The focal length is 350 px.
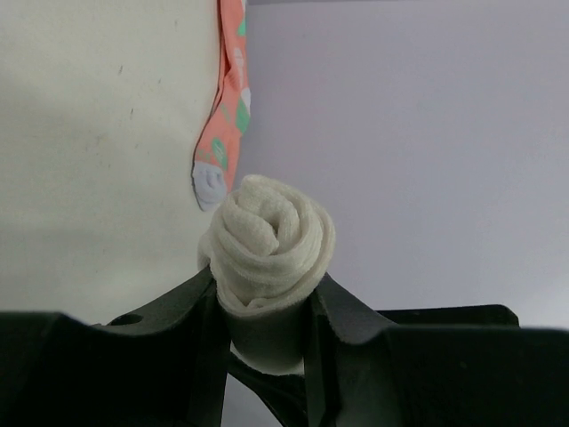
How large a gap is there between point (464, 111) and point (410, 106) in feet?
0.277

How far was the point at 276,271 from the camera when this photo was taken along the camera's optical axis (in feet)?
0.308

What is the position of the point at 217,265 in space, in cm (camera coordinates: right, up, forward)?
(-1.9, -1.4, 10.1)

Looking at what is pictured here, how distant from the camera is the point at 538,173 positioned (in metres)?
0.527

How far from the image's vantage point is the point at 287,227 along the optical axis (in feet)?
0.324

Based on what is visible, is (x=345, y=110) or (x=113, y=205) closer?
(x=113, y=205)

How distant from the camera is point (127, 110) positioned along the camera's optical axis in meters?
0.303

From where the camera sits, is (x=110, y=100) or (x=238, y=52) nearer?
(x=110, y=100)

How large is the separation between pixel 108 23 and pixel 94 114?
7.4 cm

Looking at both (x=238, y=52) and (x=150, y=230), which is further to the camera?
(x=238, y=52)

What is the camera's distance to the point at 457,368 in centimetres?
3.1

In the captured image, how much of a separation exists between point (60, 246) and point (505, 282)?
0.574m

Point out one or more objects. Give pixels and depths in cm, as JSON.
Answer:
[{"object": "socks", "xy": [271, 241], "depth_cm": 9.5}]

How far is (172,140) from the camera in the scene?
384 millimetres

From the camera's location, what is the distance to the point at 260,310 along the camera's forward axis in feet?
0.316

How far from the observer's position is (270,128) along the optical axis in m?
0.604

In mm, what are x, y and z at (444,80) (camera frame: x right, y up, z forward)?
(262, 220, 563)

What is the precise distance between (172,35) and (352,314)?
38.1 centimetres
